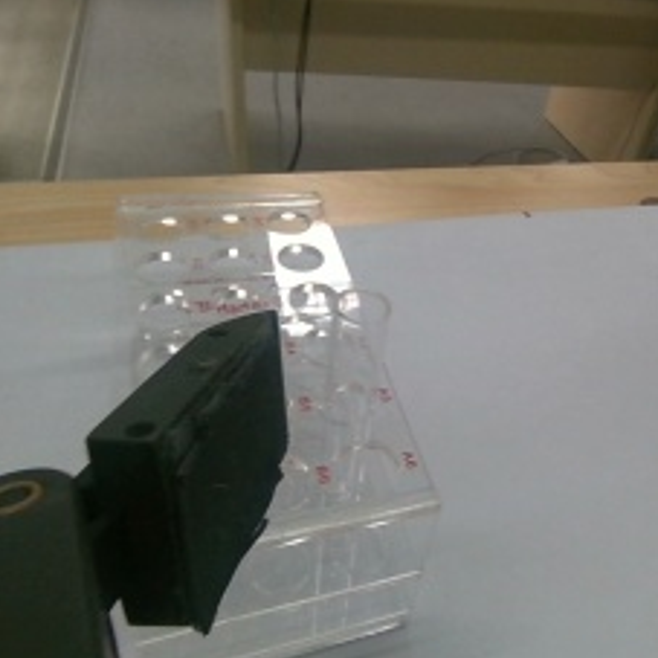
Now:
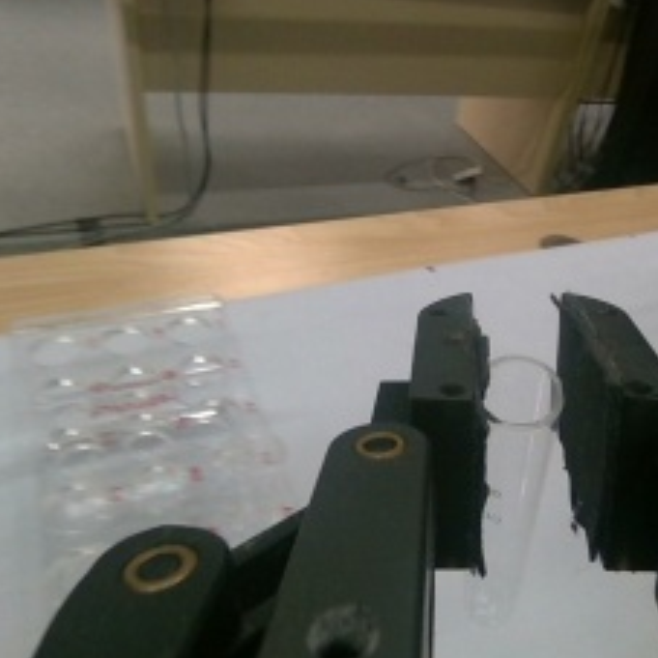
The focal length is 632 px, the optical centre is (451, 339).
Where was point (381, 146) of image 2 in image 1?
[467, 136]
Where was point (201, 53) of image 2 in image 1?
[301, 33]
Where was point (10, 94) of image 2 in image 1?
[122, 75]
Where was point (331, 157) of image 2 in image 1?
[418, 145]
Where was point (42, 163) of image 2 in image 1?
[146, 139]
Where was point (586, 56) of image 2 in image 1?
out of view
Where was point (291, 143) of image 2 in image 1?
[379, 130]
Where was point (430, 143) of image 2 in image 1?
[516, 135]
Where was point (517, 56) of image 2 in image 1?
[613, 45]
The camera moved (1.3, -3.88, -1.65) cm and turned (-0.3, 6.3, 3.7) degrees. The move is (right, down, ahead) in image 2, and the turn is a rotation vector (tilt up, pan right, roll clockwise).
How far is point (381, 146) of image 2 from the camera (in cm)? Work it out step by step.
Same point in image 1: (467, 136)
Lens distortion: small
With the camera's turn undone = (467, 136) rotated by (0.3, -6.3, -3.7) degrees = (384, 133)
Shift in y = 133 - 146 = -13 px
Pixels from centre = 133 - 339 = -206 px
Depth = (focal length * move down - pixels from centre * move ahead) / shift = (632 * (-3.88) - (-206) * (-1.65)) / (-13) = (-2452.16 - 339.9) / (-13) = -2792.06 / (-13) = 214.8 cm
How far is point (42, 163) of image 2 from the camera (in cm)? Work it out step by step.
Same point in image 1: (146, 139)
Lens distortion: small
With the camera's turn undone = (146, 139) rotated by (0.3, -6.3, -3.7) degrees = (41, 146)
Shift in y = 146 - 163 = -17 px
Pixels from centre = 146 - 339 = -193 px
Depth = (focal length * move down - pixels from centre * move ahead) / shift = (632 * (-3.88) - (-193) * (-1.65)) / (-17) = (-2452.16 - 318.45) / (-17) = -2770.61 / (-17) = 163.0 cm
